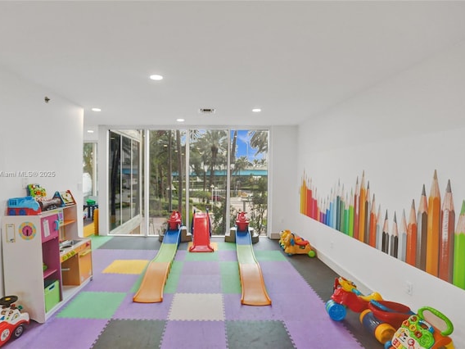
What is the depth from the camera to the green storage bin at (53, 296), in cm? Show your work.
Edges: (57, 280), (47, 312)
Real size across the view ≈ 37.7 cm
Size in the image = √((57 - 47)² + (312 - 280)²) = 34 px
Focal length ≈ 260 px
Depth = focal length · real size / size in the image = 260 · 37.7 / 34 = 288.3 cm
